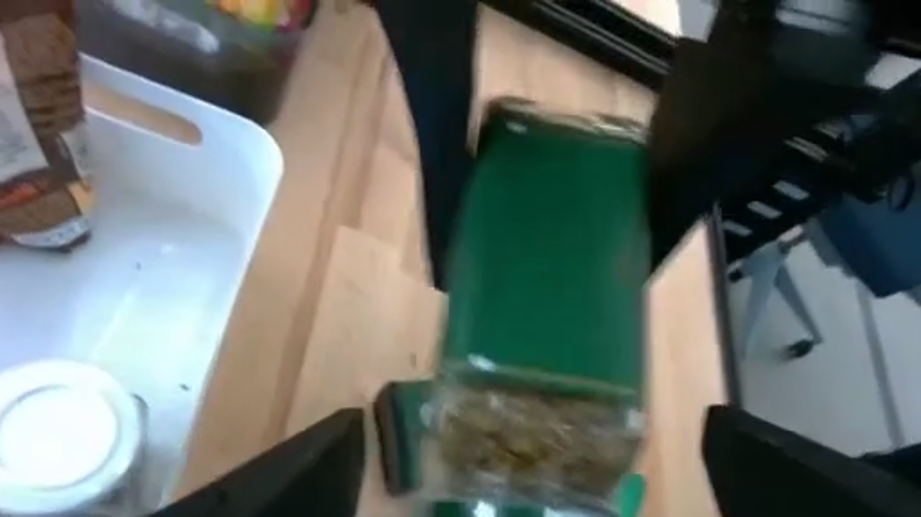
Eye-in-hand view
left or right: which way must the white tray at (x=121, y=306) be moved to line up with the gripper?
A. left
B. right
B
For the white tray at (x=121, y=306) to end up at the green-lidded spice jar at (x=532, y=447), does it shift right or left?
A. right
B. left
A
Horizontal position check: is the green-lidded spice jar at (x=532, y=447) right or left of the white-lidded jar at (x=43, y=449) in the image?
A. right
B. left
A
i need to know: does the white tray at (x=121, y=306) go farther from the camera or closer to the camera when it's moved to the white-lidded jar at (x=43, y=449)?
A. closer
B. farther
A
